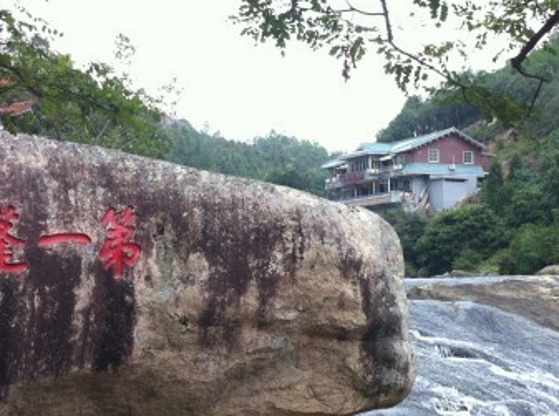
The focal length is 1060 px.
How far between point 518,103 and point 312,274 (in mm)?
3224

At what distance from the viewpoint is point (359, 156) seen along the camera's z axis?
4340cm

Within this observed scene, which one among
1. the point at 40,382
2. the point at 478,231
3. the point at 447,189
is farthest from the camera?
the point at 447,189

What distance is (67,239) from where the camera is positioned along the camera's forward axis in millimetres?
6268

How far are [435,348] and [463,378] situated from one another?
97cm

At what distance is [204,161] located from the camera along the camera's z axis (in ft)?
151

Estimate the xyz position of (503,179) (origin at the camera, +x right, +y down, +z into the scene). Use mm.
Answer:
(7518, -946, 35426)

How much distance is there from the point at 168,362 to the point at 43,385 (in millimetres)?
741

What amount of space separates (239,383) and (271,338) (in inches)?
13.5

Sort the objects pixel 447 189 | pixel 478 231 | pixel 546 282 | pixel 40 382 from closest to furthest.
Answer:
pixel 40 382
pixel 546 282
pixel 478 231
pixel 447 189

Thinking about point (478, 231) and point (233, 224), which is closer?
point (233, 224)

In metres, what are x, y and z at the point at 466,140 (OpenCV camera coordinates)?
(7.52, -2.73, 42.37)

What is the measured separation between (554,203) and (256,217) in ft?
94.3

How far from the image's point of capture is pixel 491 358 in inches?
450

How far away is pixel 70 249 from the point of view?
628cm

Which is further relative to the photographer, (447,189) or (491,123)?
(447,189)

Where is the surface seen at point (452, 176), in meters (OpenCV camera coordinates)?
(6.74, -1.23, 41.27)

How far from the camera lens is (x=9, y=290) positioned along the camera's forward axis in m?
6.11

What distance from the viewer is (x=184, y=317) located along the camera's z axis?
652 centimetres

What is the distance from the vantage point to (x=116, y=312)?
637cm

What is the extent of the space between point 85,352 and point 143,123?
269 cm

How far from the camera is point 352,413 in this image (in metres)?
7.14

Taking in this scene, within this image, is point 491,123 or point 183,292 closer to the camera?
point 491,123
